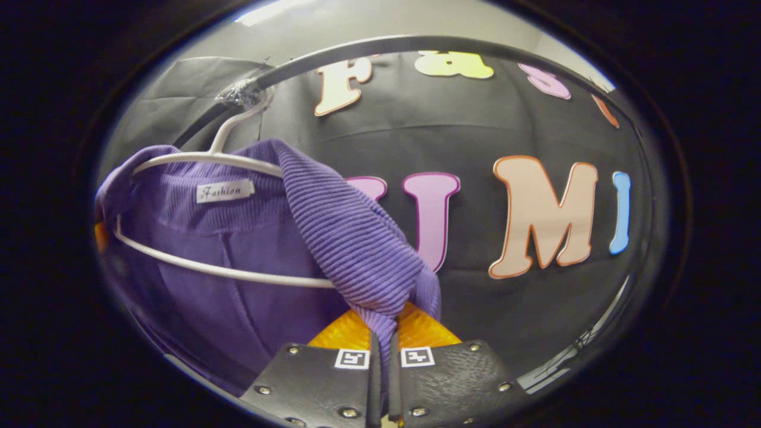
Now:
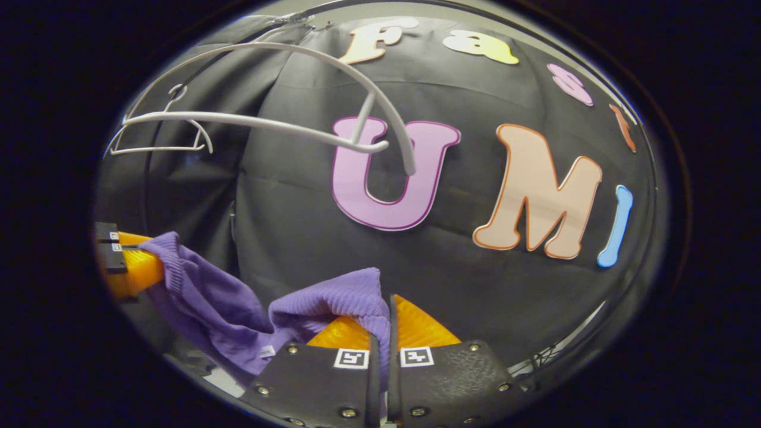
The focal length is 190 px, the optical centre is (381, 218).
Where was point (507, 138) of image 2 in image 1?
[505, 175]
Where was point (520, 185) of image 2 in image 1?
[524, 216]
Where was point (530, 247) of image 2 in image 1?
[543, 265]
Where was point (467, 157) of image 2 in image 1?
[469, 200]
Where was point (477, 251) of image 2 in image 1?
[495, 281]
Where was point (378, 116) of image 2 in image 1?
[375, 174]
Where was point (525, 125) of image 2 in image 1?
[519, 152]
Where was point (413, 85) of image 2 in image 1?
[400, 132]
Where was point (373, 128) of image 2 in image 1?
[373, 189]
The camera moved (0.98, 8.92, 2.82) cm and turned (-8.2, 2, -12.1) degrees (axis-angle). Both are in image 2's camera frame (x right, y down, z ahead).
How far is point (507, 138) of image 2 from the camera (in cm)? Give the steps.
In image 1: (505, 175)
Lens distortion: too large to triangulate
Depth by eye ≈ 30.5 cm
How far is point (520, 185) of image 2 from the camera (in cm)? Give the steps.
In image 1: (524, 216)
Lens distortion: too large to triangulate
Depth by eye ≈ 31.8 cm
